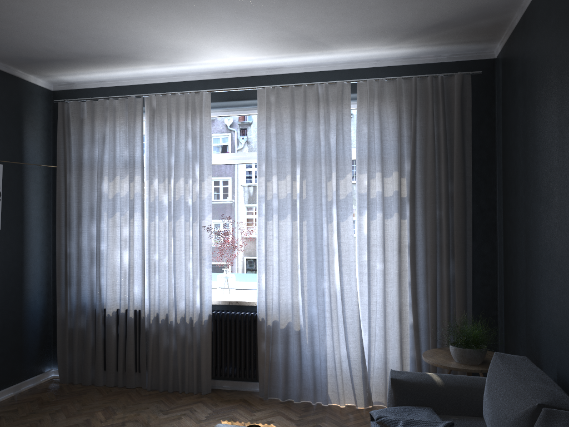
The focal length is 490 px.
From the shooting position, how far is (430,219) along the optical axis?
13.4 ft

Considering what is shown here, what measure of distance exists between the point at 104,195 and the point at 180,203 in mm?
823

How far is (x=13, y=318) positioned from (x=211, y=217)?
2056 millimetres

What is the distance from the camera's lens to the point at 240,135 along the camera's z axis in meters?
4.88

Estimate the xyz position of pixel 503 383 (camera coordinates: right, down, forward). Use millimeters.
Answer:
(1101, 818, 2482)

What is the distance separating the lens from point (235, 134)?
4.89 meters

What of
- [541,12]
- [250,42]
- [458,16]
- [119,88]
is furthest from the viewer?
[119,88]

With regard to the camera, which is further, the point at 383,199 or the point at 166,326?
the point at 166,326

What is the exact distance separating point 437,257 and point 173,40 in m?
2.75

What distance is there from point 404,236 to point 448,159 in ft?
2.37

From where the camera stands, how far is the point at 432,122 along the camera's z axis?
4.07 meters

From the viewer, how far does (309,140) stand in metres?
4.34

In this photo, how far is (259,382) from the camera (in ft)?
14.5

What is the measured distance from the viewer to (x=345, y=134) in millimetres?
4270

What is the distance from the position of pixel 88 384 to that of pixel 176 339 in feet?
3.44

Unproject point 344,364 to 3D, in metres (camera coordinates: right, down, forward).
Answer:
(0.51, 1.23, 4.23)

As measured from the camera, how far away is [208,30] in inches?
146

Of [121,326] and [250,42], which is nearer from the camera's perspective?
[250,42]

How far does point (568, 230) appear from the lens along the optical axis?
251 centimetres

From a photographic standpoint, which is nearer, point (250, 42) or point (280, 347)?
point (250, 42)

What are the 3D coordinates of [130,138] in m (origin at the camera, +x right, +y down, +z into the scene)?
(-1.46, -0.78, 4.68)

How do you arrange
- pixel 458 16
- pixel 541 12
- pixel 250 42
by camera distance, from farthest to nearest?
pixel 250 42
pixel 458 16
pixel 541 12

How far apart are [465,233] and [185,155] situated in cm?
254
